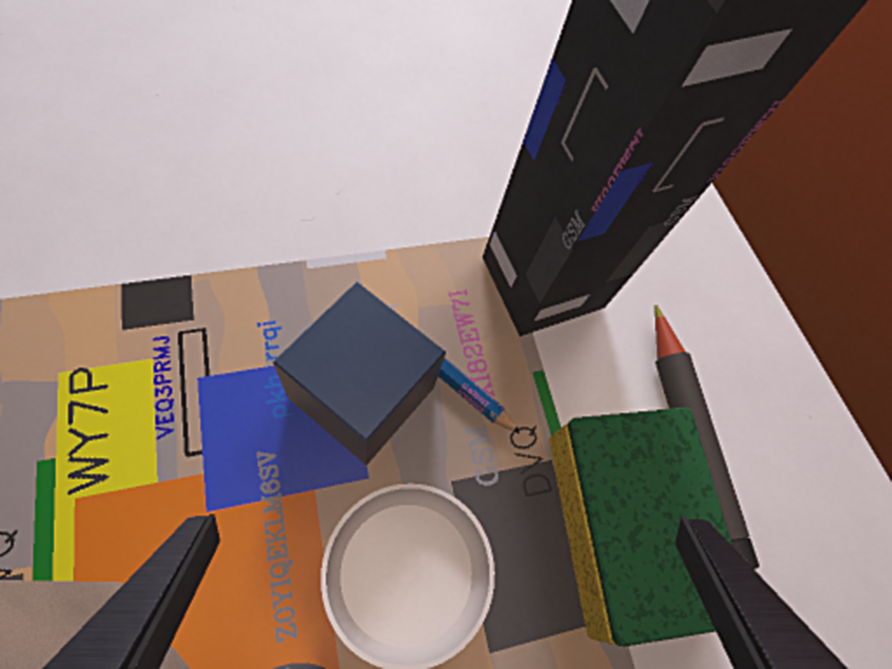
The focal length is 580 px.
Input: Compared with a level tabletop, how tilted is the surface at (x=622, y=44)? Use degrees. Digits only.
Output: 90
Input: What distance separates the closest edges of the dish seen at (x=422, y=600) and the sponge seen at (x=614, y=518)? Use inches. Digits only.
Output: 1.6
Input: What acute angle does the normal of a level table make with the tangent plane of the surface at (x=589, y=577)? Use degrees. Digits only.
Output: 0
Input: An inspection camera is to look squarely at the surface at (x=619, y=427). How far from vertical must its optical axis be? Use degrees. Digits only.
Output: 0
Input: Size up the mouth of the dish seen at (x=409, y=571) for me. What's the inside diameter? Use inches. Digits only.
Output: 2.6
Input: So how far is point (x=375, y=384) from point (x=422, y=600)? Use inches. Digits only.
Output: 3.7
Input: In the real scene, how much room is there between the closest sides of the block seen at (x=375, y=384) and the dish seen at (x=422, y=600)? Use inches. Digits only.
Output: 0.6
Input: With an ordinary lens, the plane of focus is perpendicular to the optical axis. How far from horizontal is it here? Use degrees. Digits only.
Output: 25
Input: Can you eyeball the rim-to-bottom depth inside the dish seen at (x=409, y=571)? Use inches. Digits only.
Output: 0.6
